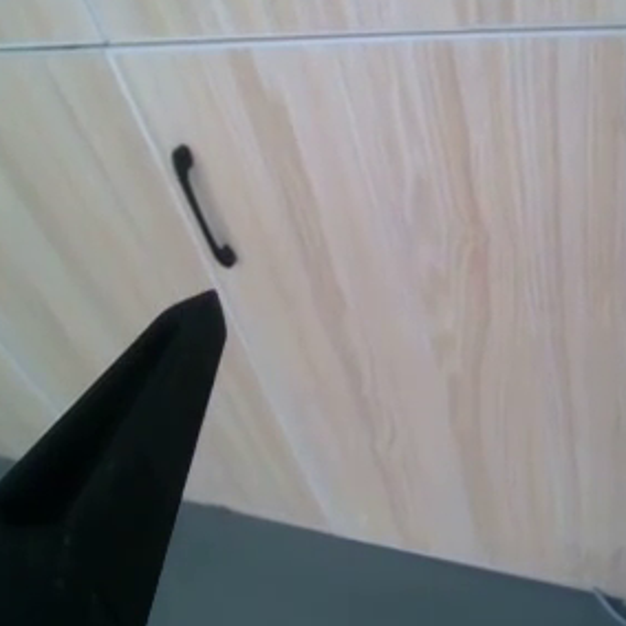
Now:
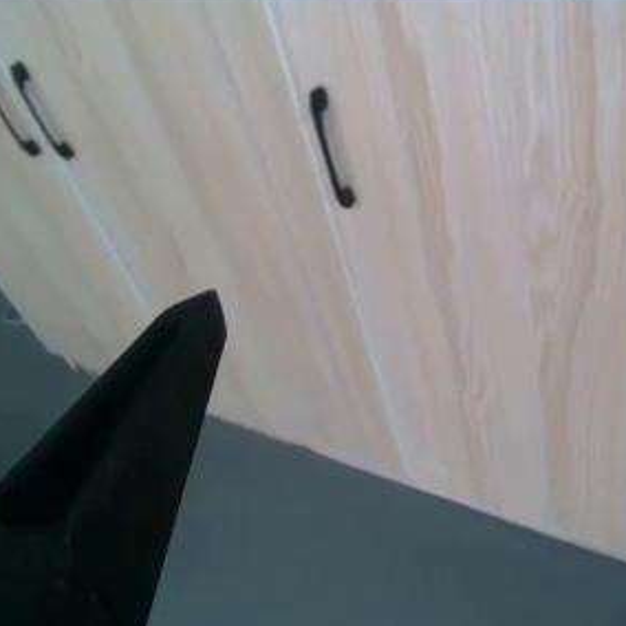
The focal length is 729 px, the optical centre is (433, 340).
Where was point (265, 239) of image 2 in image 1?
[147, 303]
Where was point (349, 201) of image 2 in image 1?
[229, 260]
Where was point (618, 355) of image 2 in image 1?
[525, 390]
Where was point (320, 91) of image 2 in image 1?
[183, 150]
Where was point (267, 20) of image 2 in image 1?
[117, 80]
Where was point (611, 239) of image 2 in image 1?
[503, 277]
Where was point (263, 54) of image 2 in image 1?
[116, 114]
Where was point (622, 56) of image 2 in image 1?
[489, 97]
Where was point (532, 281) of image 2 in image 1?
[429, 324]
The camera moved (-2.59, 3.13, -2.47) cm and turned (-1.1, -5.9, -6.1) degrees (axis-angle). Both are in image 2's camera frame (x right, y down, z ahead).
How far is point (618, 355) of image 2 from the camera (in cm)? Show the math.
Match in image 1: (525, 390)
Lens distortion: small
Corrected for the turn = (525, 390) rotated by (1.1, 5.9, 6.1) degrees = (597, 390)
Disparity in y = 390 - 355 = 35 px
Pixels from centre = 390 - 340 = 50 px
Depth = (focal length * move down - pixels from centre * move ahead) / disparity = (729 * 3.13 - 50 * (-2.47)) / 35 = (2281.77 - (-123.5)) / 35 = 2405.27 / 35 = 68.7 cm
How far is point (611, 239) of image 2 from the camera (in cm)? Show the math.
Match in image 1: (503, 277)
Lens distortion: small
Corrected for the turn = (503, 277) rotated by (1.1, 5.9, 6.1) degrees = (587, 274)
Disparity in y = 274 - 239 = 35 px
Pixels from centre = 274 - 340 = -66 px
Depth = (focal length * move down - pixels from centre * move ahead) / disparity = (729 * 3.13 - (-66) * (-2.47)) / 35 = (2281.77 - 163.02) / 35 = 2118.75 / 35 = 60.5 cm
